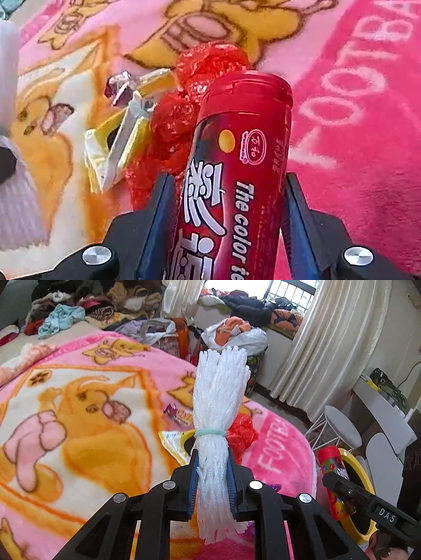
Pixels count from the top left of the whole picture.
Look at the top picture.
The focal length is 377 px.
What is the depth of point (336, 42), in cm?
29.5
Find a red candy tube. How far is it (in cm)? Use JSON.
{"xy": [229, 210], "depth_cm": 9.7}
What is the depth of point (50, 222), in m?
0.272
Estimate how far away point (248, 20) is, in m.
0.357
